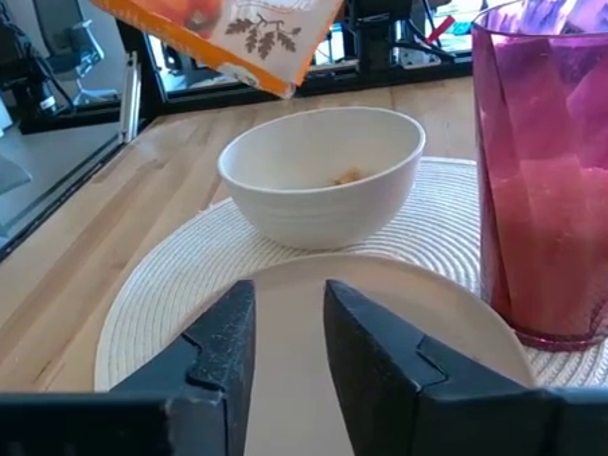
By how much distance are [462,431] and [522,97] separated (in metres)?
0.155

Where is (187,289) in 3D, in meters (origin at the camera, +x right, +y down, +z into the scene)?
(-0.086, 0.045, 0.314)

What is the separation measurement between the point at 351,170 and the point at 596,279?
0.690 ft

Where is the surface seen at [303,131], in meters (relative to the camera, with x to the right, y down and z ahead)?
(-0.002, -0.084, 0.383)

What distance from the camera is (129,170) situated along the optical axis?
1.740 ft

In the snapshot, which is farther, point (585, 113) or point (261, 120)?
point (261, 120)

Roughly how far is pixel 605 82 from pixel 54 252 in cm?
41.4

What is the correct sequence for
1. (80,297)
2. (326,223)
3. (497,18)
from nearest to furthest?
(497,18) → (326,223) → (80,297)

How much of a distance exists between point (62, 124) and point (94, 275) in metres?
0.536

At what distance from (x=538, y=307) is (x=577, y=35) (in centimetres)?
12.9

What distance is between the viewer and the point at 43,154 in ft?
2.117

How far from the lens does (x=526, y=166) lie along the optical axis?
190mm

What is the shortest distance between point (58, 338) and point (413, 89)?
1.765ft

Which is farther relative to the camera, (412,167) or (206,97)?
(206,97)

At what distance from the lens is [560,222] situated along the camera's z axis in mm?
196

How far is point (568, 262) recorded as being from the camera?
206 millimetres

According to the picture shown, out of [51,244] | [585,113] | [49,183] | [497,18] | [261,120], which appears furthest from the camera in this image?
[261,120]

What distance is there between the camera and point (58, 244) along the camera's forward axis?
401mm

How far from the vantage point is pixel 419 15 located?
2.093ft

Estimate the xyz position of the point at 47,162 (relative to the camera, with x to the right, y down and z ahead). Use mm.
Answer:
(-378, -98, 609)

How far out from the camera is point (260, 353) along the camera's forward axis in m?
0.254

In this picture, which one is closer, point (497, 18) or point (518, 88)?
point (518, 88)

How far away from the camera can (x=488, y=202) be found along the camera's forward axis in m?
0.217
